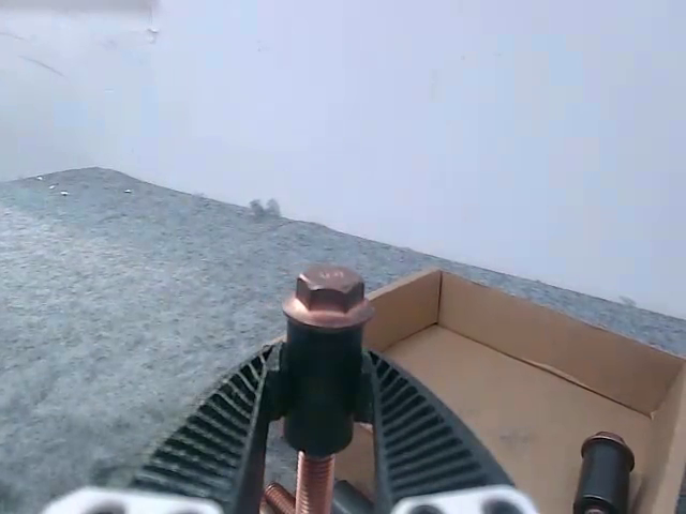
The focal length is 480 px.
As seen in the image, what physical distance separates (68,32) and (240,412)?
69.5 centimetres

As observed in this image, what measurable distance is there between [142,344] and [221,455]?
224 millimetres

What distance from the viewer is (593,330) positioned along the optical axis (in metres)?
0.264

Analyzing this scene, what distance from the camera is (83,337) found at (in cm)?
28.5

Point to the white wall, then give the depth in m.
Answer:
(430, 108), 0.425 m

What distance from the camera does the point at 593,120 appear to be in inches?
14.48

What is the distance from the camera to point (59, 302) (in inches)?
12.64

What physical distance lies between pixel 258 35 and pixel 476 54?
221mm

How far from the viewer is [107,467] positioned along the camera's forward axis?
0.664ft

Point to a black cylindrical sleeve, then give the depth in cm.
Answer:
(319, 391), 11.3 cm

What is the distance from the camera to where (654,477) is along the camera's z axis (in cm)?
17.9

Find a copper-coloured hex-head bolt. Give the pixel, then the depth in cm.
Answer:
(327,296), 10.7 cm

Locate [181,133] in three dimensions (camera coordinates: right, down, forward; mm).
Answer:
(-201, -146, 566)

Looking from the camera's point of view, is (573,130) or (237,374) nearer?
(237,374)

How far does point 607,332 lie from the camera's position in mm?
259

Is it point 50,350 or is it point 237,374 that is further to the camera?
point 50,350

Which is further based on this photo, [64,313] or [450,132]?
[450,132]

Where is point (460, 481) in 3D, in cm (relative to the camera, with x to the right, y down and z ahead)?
(1.8, 3.7, 8.1)

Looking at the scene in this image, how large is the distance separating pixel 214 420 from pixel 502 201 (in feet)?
1.202

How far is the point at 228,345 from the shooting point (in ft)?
0.950
